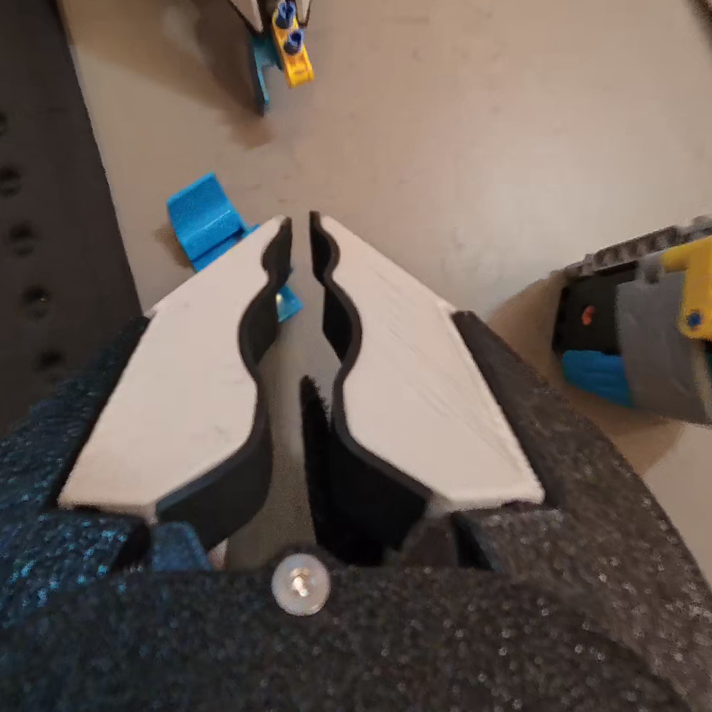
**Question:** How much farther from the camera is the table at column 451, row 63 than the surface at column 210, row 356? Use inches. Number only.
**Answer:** 3.9

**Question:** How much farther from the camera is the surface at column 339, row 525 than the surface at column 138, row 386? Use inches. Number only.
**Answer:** 4.0

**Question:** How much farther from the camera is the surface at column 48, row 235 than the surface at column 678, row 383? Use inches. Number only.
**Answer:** 1.1

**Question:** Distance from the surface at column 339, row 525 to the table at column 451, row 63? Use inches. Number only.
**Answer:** 7.0

